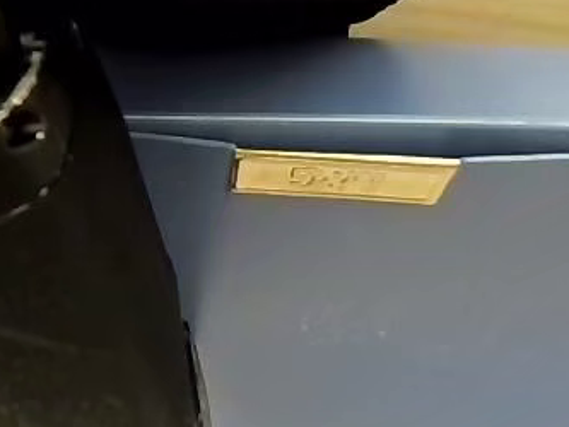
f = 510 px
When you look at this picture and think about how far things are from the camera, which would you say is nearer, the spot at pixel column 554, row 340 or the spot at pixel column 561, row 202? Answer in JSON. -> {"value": "spot at pixel column 561, row 202"}
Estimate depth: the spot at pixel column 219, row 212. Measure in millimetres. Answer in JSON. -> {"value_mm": 82}
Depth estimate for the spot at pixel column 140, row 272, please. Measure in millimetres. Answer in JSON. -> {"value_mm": 66}
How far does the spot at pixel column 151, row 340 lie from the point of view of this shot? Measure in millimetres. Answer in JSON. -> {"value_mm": 70}
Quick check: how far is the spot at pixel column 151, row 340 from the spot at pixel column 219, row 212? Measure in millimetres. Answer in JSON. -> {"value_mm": 23}
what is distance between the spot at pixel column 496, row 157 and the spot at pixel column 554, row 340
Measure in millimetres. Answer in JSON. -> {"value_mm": 48}
